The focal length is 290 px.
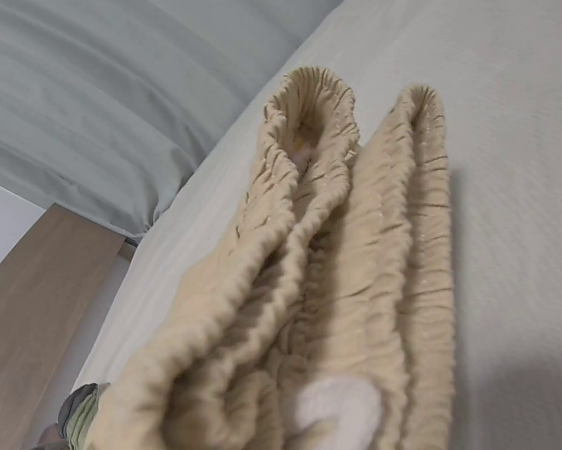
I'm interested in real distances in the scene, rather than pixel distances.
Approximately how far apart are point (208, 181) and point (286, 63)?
48.8 cm

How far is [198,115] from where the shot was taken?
99.6 centimetres

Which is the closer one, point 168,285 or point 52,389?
point 168,285

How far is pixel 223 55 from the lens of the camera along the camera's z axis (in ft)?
2.92

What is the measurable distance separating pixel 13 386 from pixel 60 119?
99.5 centimetres

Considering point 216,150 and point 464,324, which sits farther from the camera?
point 216,150

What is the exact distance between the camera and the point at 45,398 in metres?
0.58

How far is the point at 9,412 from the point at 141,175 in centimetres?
98.7

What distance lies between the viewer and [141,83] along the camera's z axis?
3.085 feet

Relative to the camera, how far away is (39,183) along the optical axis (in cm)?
102.2

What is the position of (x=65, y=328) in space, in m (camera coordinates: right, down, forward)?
(-0.745, 0.335, 0.775)

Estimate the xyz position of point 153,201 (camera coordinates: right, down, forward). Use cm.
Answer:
(-53.1, -11.8, 116.2)

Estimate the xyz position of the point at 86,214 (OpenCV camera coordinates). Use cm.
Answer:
(-86.4, -8.9, 113.4)

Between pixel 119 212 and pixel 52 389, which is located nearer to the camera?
pixel 52 389

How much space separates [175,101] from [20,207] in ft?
2.85

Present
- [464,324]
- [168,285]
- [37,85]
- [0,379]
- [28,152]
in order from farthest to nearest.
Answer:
[28,152] → [37,85] → [0,379] → [168,285] → [464,324]

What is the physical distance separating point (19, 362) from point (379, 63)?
3.641ft

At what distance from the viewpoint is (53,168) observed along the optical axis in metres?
1.02

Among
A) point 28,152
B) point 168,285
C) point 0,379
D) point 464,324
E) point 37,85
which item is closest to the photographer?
point 464,324

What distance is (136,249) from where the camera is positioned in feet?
4.10

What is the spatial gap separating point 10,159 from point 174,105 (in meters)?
0.80

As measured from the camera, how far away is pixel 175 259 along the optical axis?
47.1 cm

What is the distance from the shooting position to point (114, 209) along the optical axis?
3.837ft
